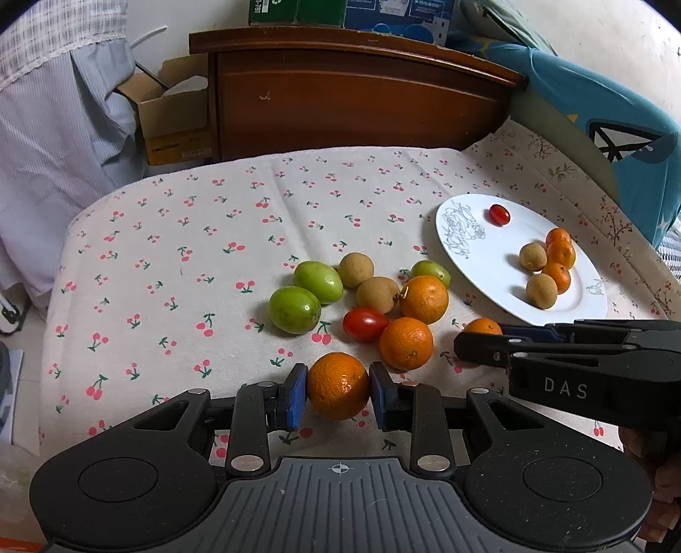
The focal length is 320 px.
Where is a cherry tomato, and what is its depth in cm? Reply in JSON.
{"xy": [362, 323], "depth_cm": 19.3}
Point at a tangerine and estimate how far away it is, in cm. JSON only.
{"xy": [405, 344], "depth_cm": 17.7}
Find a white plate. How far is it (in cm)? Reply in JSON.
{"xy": [483, 250], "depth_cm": 28.0}
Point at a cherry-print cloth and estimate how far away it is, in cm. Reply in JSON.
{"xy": [171, 269], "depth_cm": 22.3}
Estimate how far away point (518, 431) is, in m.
0.065
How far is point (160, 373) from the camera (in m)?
0.167
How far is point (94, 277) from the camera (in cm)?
20.4
